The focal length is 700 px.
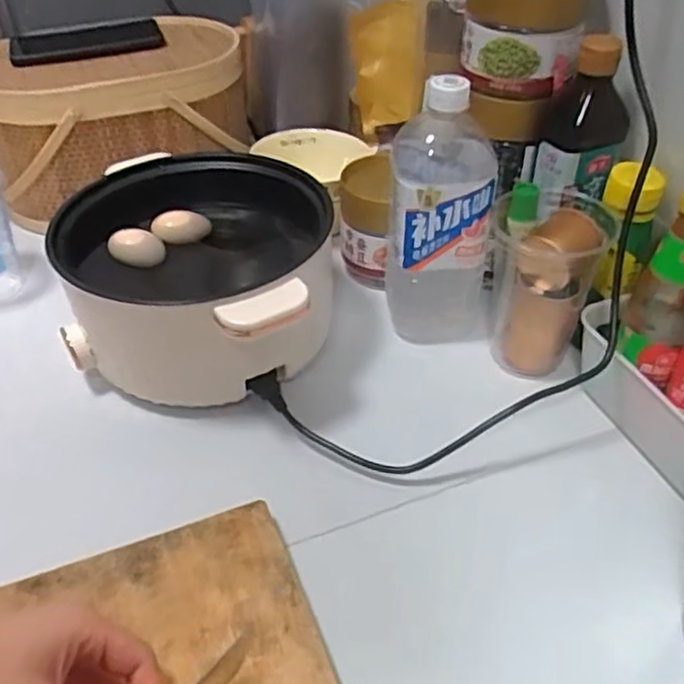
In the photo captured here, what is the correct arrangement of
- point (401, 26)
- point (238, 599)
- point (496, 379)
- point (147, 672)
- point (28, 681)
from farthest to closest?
point (401, 26), point (496, 379), point (238, 599), point (147, 672), point (28, 681)

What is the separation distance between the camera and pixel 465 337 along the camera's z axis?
633 millimetres

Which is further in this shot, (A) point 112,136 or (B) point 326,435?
(A) point 112,136

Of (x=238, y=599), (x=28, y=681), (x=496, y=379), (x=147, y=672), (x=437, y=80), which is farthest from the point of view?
(x=496, y=379)

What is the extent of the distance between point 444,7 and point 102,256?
0.383 meters

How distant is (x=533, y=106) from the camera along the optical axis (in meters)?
0.564

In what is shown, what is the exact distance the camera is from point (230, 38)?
2.557ft

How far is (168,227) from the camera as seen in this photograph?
0.612 metres

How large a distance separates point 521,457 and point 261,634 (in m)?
0.235

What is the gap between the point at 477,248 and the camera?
569 millimetres

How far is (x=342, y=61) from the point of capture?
71.8 centimetres

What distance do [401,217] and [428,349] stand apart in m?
0.131

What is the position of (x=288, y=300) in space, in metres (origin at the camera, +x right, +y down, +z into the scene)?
(-0.038, -0.029, 0.494)

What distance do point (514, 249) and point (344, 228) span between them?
0.188m

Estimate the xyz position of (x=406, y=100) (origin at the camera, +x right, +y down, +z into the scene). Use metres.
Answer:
(0.066, -0.247, 0.715)

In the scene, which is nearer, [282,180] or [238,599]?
[238,599]

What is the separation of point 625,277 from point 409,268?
173 millimetres

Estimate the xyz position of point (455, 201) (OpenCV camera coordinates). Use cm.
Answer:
(8.7, -10.7, 53.6)

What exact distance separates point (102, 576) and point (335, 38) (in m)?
0.549

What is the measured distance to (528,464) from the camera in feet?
1.742

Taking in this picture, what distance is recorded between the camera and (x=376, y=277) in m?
0.681

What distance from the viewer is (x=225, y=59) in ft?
2.430
